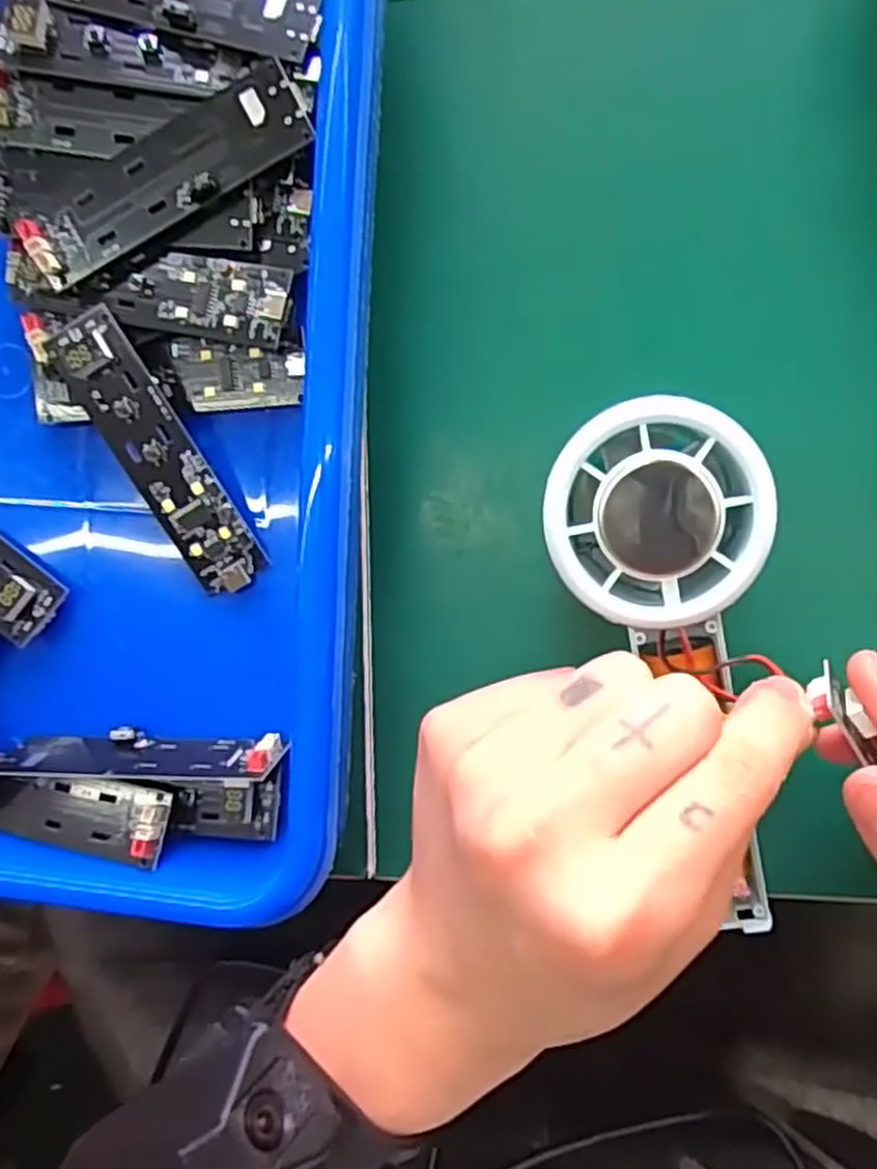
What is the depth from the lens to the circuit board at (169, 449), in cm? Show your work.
Edges: (69, 320), (247, 587)
Actual size across the view ~ 10.0 cm
Size in pixels = sqrt((247 - 69)**2 + (587 - 320)**2) = 321 px
Focal length ~ 780 px
Distance = focal length * actual size / size in pixels = 780 * 10.0 / 321 = 24.3 cm
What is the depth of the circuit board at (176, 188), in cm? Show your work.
Edges: (16, 242), (311, 121)
Actual size across the view ~ 9.3 cm
Size in pixels = sqrt((311 - 16)**2 + (242 - 121)**2) = 319 px
Distance = focal length * actual size / size in pixels = 780 * 9.3 / 319 = 22.7 cm
